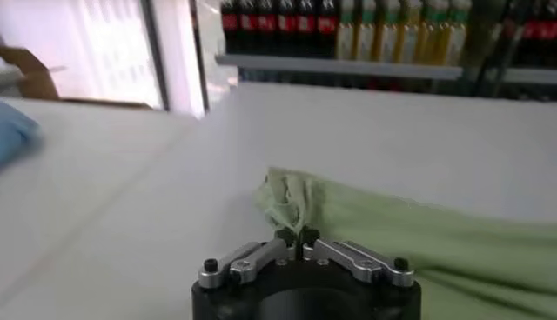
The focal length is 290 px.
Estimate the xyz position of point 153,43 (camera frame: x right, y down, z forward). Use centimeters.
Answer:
(-77.5, -75.3, 176.6)

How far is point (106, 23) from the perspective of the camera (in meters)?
1.791

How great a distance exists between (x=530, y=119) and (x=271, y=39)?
0.835 meters

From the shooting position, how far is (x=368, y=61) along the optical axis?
40.06 inches

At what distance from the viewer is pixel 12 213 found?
0.868ft

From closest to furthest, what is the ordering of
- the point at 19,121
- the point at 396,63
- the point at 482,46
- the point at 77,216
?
1. the point at 77,216
2. the point at 19,121
3. the point at 482,46
4. the point at 396,63

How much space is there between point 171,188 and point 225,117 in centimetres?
18.0

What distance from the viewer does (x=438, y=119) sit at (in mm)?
446

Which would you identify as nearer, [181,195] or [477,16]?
[181,195]

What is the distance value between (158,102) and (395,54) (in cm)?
160.0

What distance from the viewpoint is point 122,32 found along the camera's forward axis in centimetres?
179.9

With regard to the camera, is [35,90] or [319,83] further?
[35,90]

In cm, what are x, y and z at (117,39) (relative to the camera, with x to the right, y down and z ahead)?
(-103.4, -80.4, 183.0)

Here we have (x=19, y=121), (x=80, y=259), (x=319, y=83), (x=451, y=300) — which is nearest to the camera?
(x=451, y=300)

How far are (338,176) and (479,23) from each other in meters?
0.911

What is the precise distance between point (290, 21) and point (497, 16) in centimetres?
62.3

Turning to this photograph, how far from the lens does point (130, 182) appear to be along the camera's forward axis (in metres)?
0.308

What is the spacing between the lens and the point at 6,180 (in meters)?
0.307

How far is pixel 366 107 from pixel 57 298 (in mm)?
459

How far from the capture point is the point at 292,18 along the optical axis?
3.282 ft

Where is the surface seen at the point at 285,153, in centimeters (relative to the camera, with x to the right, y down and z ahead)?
(0.8, -1.4, 36.1)

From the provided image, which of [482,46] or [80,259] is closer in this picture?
[80,259]

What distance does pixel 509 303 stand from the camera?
0.617ft
